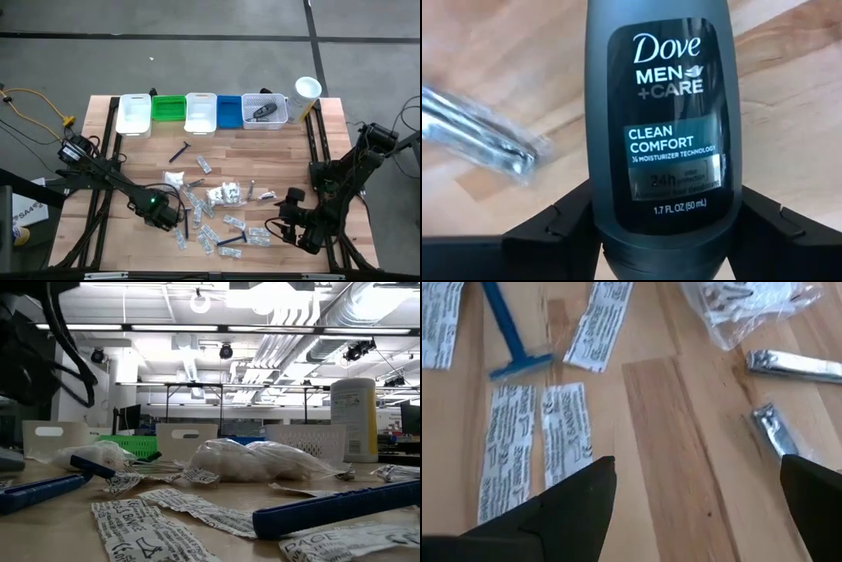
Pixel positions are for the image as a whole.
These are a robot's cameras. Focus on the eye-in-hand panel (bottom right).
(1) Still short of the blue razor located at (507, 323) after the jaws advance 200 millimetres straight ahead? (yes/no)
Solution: No.
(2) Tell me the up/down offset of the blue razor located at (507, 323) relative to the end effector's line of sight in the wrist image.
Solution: 40 millimetres up.
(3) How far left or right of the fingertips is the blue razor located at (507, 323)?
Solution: 120 millimetres left.
